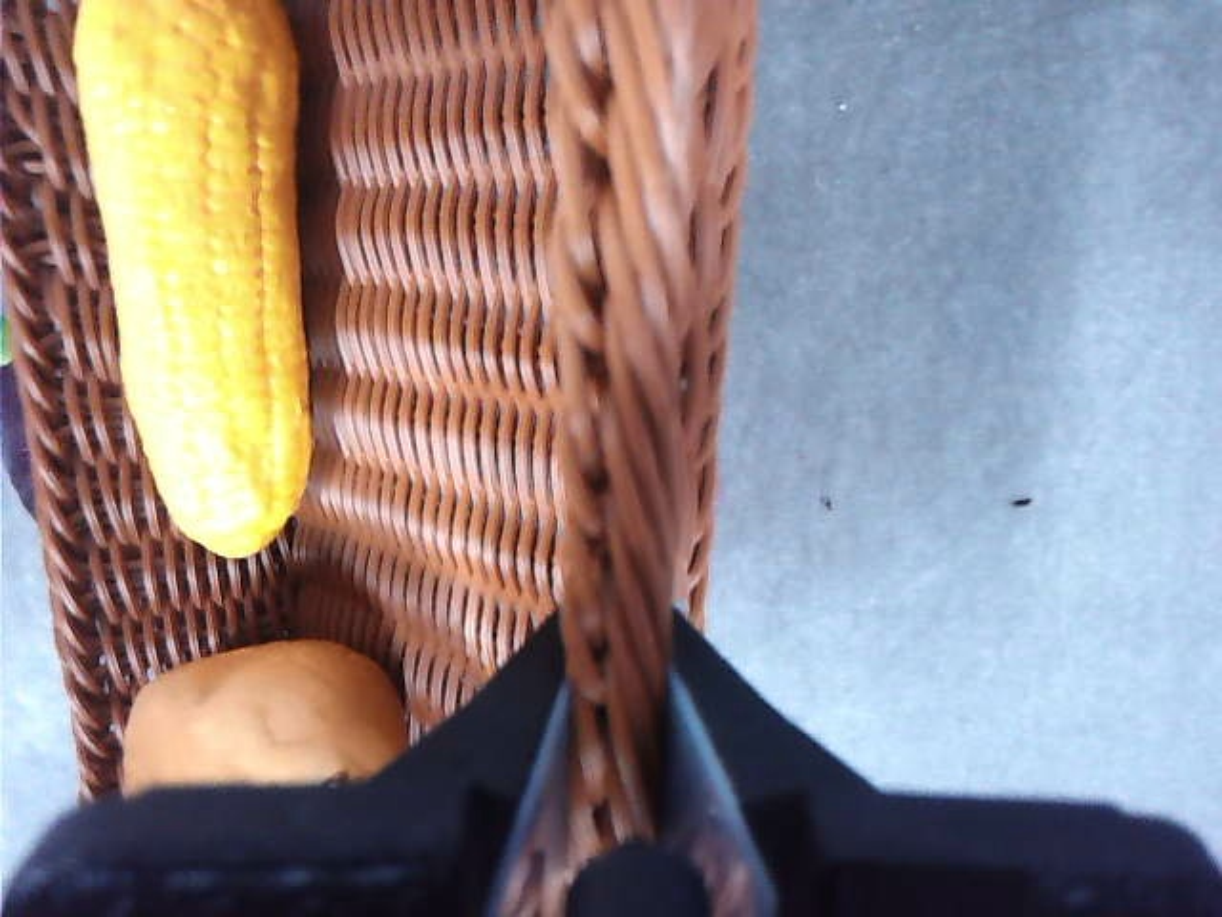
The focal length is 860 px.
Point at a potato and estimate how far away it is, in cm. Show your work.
Location: (266, 715)
Opposite edges: (128, 722), (399, 706)
Apparent size = √((399 - 128)² + (722 - 706)²) = 271 px
True size ≈ 6.6 cm
Depth = focal length × true size / apparent size = 860 × 6.6 / 271 = 20.9 cm
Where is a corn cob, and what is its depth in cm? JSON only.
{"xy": [197, 247], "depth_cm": 18.3}
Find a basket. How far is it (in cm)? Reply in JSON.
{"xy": [457, 342], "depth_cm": 18.0}
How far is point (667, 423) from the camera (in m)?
0.100
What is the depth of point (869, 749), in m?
0.268
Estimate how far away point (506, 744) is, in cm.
8.7
